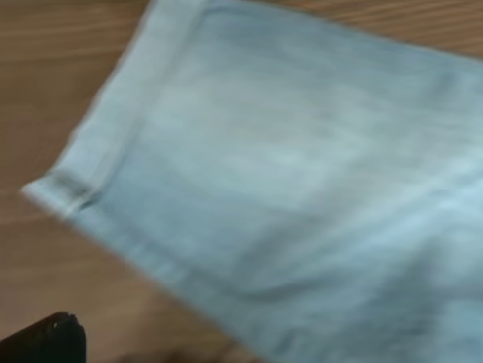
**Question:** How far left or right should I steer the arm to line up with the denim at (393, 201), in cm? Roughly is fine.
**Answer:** right by 5 cm

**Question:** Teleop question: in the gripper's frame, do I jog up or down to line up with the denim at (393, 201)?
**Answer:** down

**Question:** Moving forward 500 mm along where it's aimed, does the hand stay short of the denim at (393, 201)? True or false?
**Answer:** false

